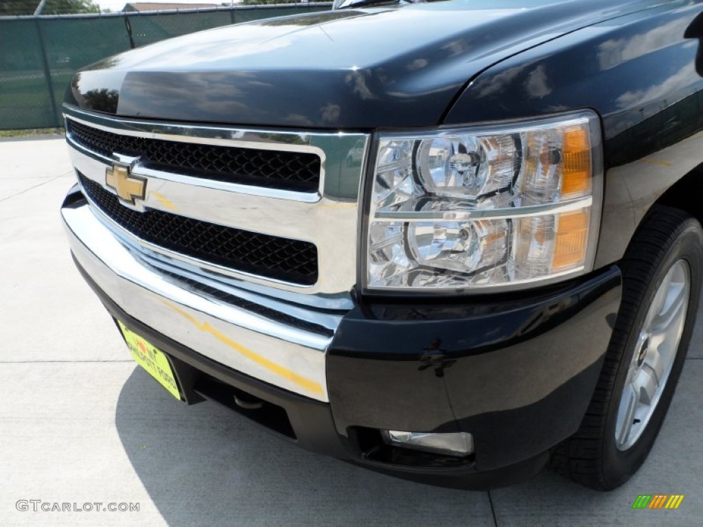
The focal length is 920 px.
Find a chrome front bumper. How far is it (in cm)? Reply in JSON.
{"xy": [206, 310], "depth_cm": 209.9}
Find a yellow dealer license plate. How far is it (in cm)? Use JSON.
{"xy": [151, 359], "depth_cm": 247.7}
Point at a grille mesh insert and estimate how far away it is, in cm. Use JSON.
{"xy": [208, 158], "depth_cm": 212.2}
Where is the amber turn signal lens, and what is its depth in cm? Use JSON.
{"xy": [576, 163], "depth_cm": 184.9}
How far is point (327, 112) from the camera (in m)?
1.885
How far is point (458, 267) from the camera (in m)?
1.883
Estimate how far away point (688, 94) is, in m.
2.119
